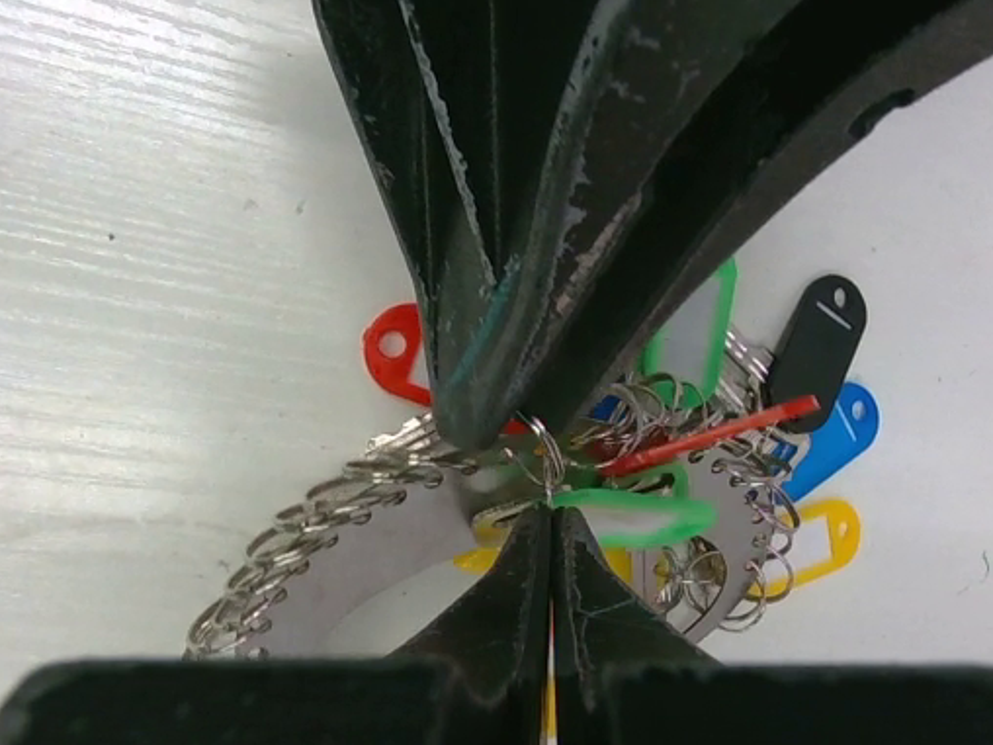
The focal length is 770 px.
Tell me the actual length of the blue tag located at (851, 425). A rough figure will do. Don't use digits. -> thirty-six millimetres
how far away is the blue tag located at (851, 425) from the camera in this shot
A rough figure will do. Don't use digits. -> two hundred twenty-five millimetres
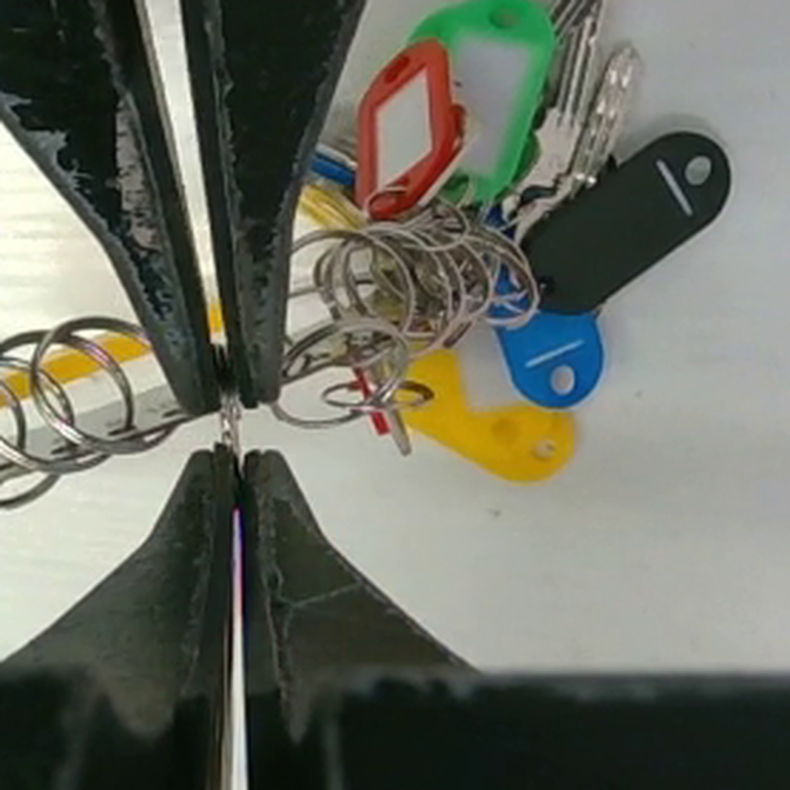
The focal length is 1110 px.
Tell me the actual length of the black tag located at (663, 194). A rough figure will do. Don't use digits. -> forty-five millimetres
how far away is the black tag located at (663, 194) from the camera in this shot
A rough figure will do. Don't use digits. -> two hundred twenty-six millimetres
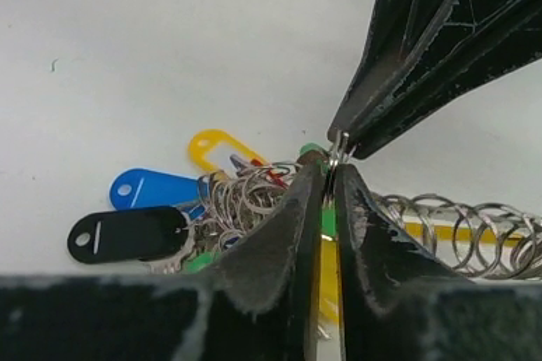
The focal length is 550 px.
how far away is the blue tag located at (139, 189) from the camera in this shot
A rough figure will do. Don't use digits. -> two hundred forty millimetres
